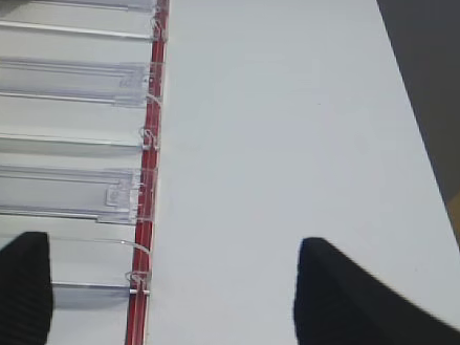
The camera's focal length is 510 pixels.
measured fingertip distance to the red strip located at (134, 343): 177 mm
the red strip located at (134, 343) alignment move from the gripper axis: left: 24 mm, down: 130 mm
